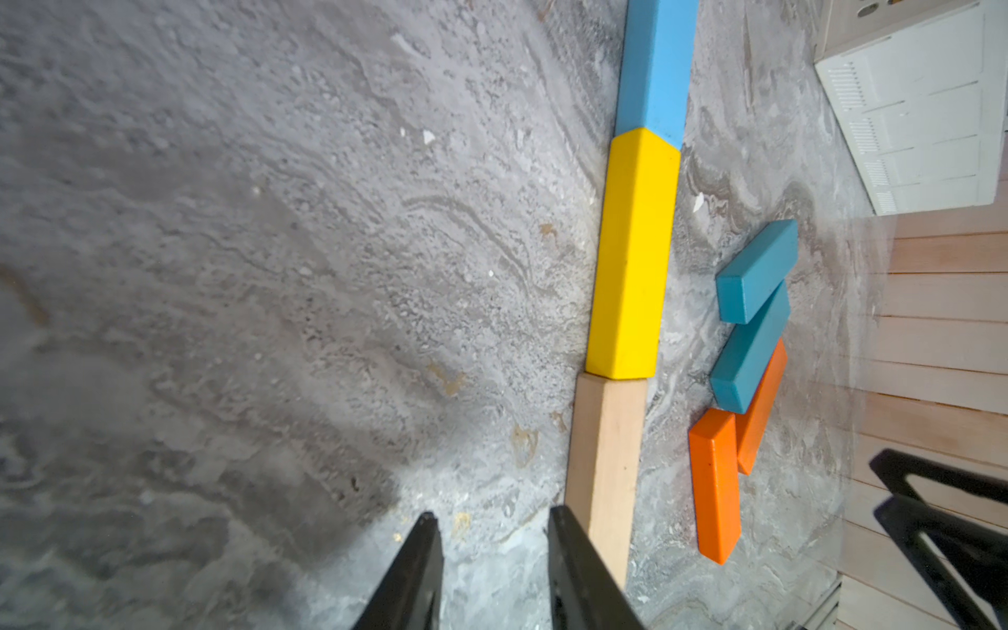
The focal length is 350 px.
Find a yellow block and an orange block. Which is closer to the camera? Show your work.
Yellow block: pixel (642, 178), depth ≈ 13.3 cm
Orange block: pixel (712, 434), depth ≈ 19.8 cm
Depths: 13.3 < 19.8
Closer to the camera: yellow block
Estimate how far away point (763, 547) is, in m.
0.306
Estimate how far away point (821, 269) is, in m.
0.334
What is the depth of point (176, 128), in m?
0.069
